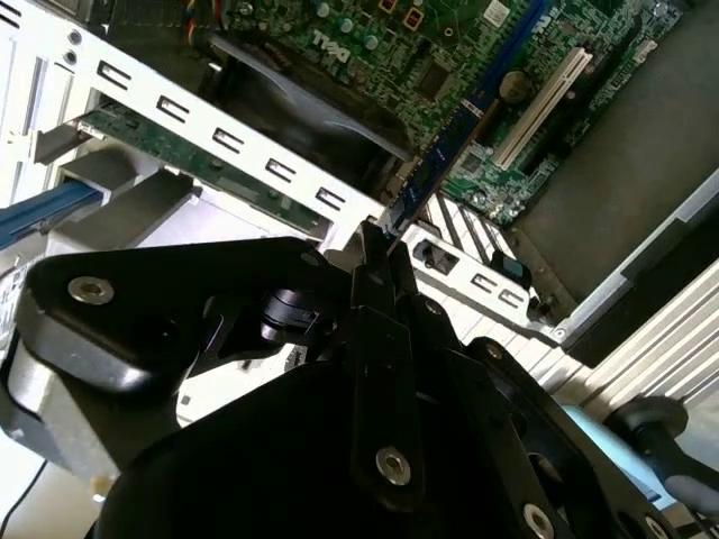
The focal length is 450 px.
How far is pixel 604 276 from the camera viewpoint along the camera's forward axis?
0.236 metres

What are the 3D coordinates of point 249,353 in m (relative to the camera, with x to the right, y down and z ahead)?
(-0.024, 0.019, 0.099)

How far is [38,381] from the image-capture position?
6.9 centimetres

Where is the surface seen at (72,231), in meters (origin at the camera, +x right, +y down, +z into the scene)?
(-0.146, -0.019, 0.226)

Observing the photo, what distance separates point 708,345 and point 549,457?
0.435m

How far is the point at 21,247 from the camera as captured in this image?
0.260 m

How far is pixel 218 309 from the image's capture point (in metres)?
0.089

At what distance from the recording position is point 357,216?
179 millimetres

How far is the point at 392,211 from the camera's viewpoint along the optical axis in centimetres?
15.7

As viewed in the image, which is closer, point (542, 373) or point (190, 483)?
point (190, 483)

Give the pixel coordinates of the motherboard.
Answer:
[449, 57]

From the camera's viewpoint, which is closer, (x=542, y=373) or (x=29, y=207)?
(x=29, y=207)

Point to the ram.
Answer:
(444,157)

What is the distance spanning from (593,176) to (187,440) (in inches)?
11.62

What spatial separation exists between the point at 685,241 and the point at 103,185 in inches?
13.59

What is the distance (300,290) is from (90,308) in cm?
4.3

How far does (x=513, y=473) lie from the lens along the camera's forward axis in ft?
0.227

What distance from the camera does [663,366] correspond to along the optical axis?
427mm

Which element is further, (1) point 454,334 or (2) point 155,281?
(1) point 454,334
